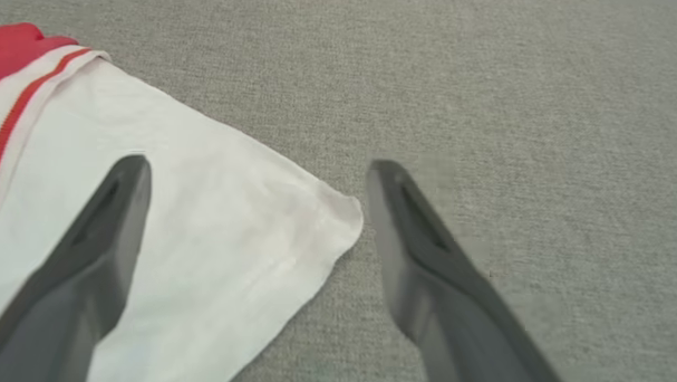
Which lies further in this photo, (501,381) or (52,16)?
(52,16)

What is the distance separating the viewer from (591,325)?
181 mm

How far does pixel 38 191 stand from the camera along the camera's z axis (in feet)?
0.52

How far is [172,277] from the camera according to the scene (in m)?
0.16

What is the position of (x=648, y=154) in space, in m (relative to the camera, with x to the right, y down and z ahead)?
(0.122, -0.015, 0.241)

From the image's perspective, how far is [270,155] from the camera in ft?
0.62

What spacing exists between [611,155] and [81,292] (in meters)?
0.22

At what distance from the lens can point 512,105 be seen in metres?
0.24

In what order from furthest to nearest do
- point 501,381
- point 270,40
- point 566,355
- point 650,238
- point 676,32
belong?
point 676,32
point 270,40
point 650,238
point 566,355
point 501,381

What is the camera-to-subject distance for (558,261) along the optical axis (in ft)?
0.64

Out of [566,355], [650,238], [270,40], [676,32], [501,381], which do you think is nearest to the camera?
[501,381]

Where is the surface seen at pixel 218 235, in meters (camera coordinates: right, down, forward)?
(-0.037, 0.014, 0.168)

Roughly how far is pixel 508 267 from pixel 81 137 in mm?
146

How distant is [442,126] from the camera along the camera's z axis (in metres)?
0.23

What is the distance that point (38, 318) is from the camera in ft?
0.22

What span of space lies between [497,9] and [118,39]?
0.667 feet

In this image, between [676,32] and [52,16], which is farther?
[676,32]

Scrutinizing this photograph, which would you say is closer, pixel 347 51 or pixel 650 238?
pixel 650 238

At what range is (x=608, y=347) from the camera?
178mm

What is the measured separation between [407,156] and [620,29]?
0.18m

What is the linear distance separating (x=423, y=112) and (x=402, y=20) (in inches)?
2.90

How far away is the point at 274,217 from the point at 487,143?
95 millimetres

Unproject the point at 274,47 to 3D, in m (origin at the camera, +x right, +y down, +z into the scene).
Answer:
(-0.029, -0.065, 0.244)
